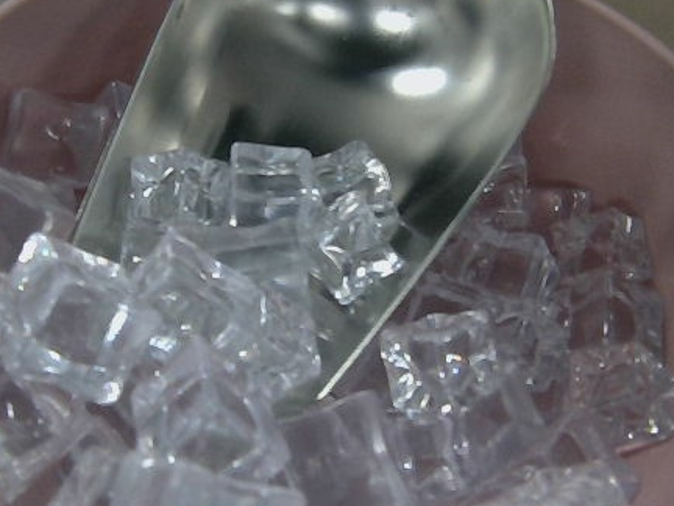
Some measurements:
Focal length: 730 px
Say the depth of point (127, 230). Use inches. 6.6 inches.
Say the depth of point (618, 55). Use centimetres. 20.6 centimetres.
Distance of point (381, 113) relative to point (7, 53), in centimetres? 10.1 centimetres.
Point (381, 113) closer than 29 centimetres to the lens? Yes.
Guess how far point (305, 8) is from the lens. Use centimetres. 20.1 centimetres.
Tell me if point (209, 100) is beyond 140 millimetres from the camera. Yes.
